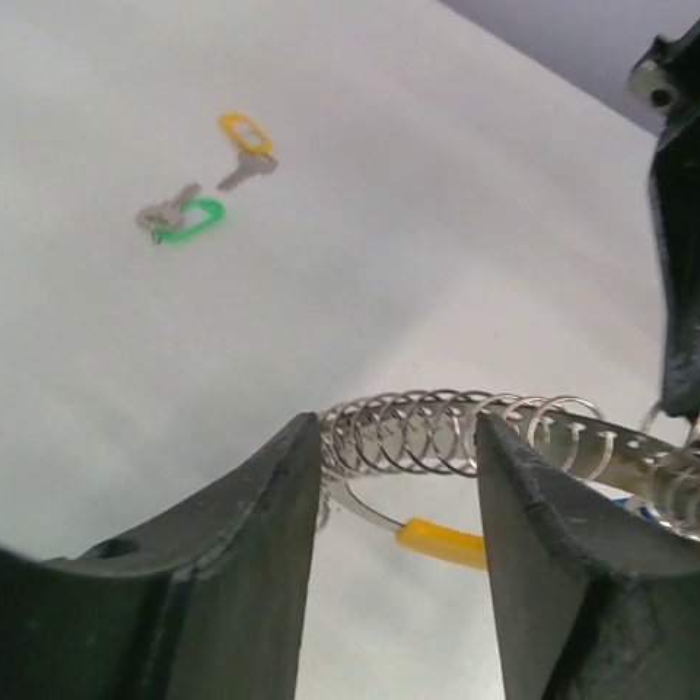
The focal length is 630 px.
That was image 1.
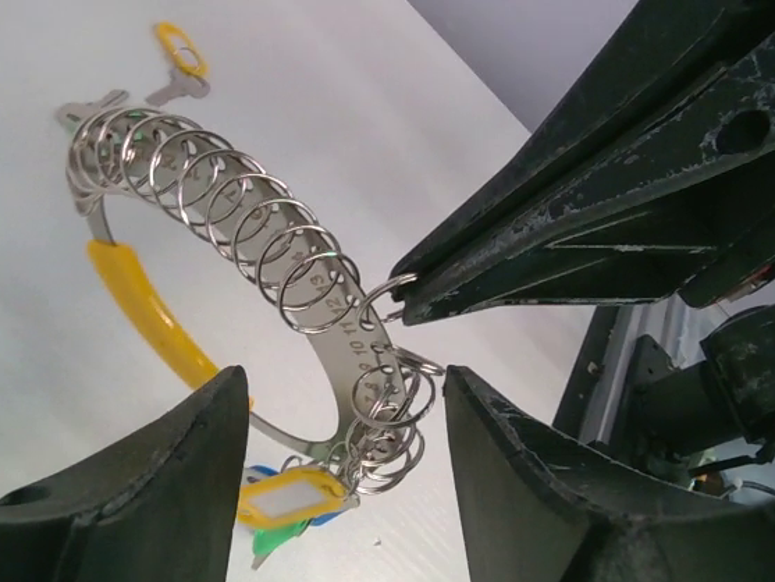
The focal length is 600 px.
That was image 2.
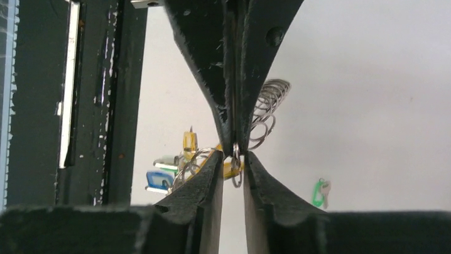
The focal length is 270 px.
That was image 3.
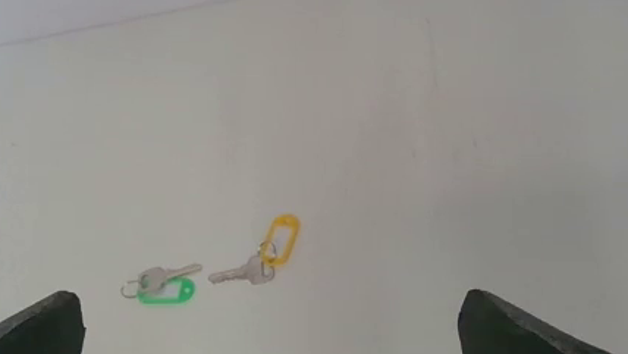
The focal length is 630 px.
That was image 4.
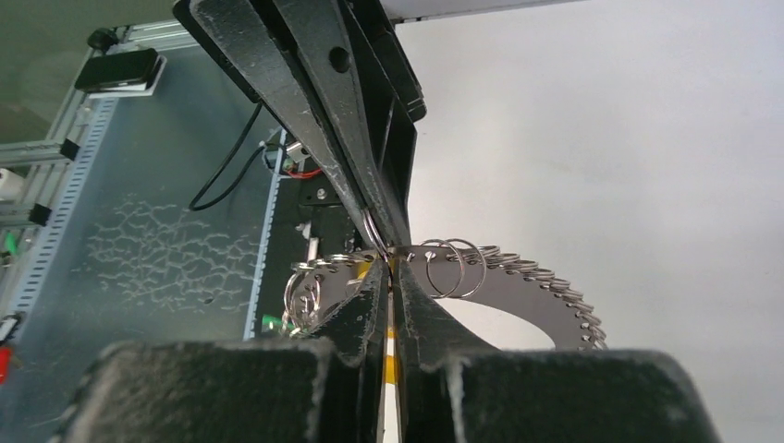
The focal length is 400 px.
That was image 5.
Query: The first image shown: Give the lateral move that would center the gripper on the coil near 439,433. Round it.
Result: 1 cm right.
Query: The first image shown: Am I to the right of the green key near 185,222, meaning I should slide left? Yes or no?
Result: Yes.
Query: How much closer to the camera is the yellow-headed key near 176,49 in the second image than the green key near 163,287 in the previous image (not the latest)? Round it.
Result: 10 cm.
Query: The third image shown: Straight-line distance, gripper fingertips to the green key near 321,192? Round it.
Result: 41 cm.
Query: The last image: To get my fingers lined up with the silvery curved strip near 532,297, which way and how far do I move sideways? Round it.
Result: 6 cm right.
